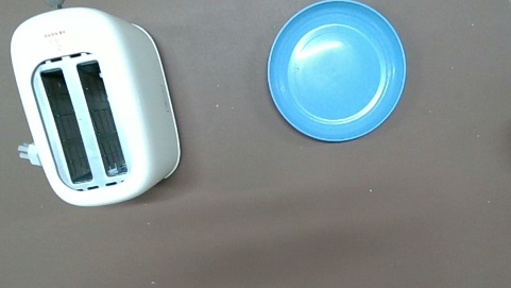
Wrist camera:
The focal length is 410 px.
Input: Teleop here, how wide is the toaster at (x=88, y=66) so I can set the jaws in centimeters? Just the number.
Output: 18.0
Input: How far is the toaster at (x=88, y=66) from me, looking through this camera in centimeters? Just the number.
Output: 46.6
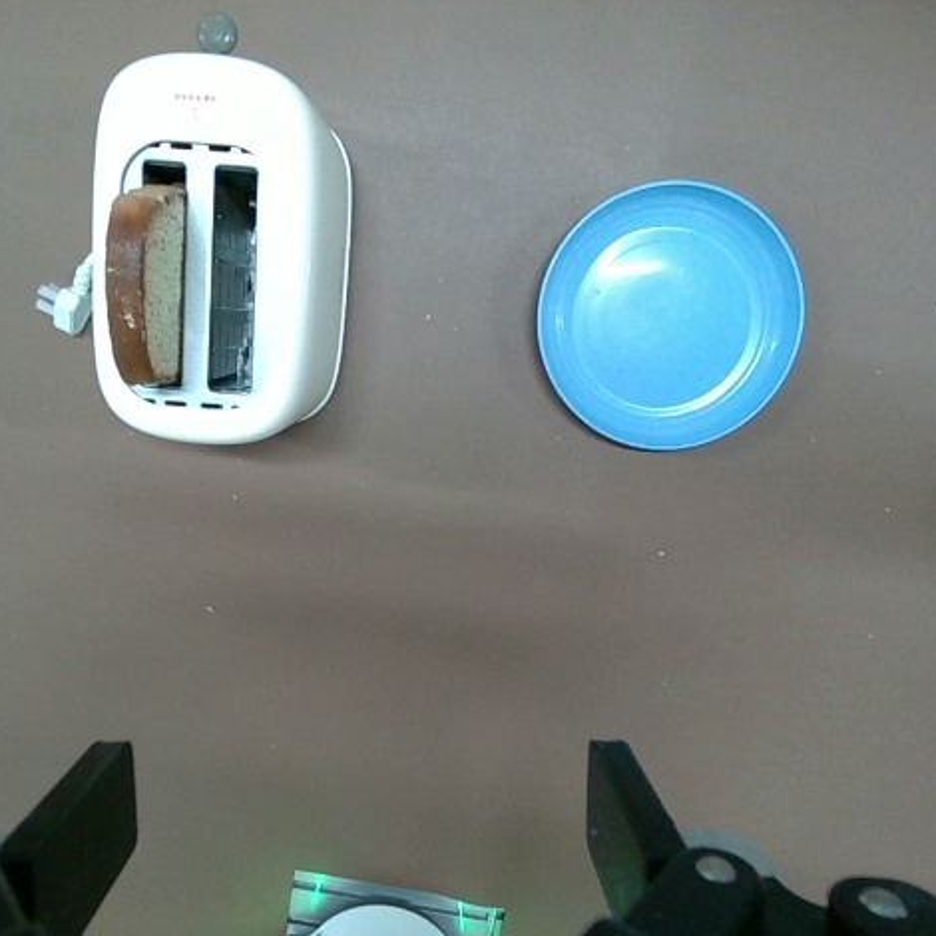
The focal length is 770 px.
Input: Teleop here, how wide is the blue plate at (x=674, y=293) so I can set the jaws in centimeters? Just the number.
Output: 19.7
Input: How far is the toaster at (x=214, y=124) from me, looking through this camera in centimeters? Just the number.
Output: 42.8
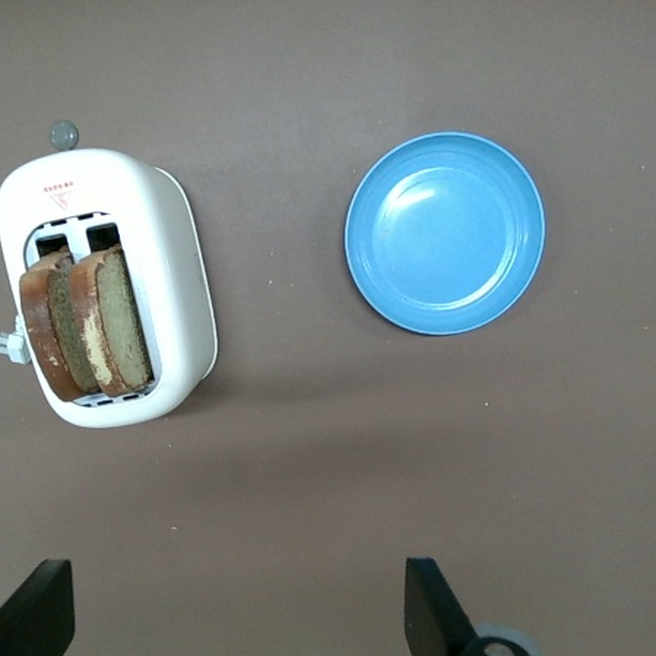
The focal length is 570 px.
Input: How far is the slice at (x=43, y=285) from me, looking through this camera in centimeters? Just the number.
Output: 38.8
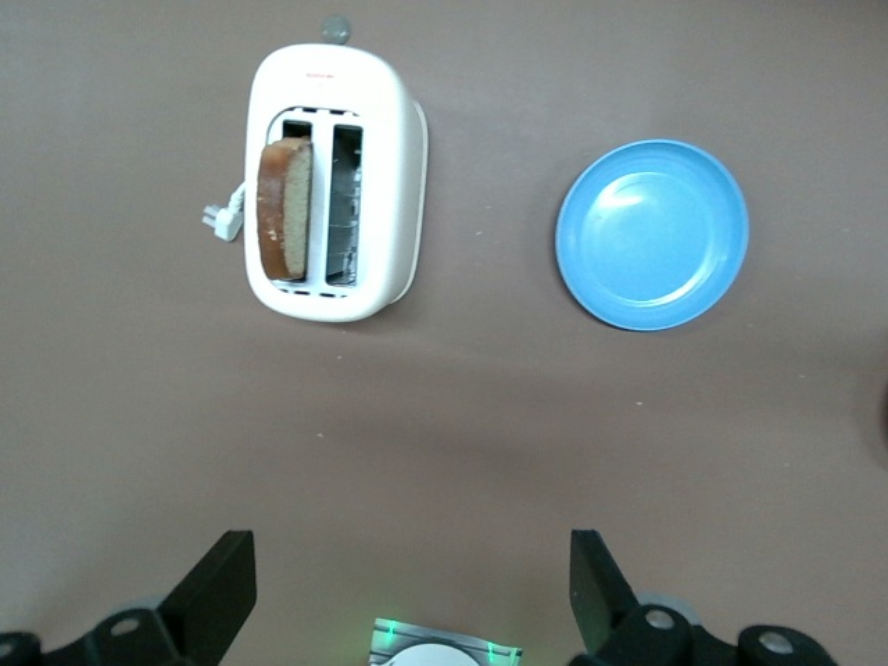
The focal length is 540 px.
Input: How far is the blue plate at (x=652, y=232) from me, looking through this camera in centimeters? Just the number.
Output: 57.6
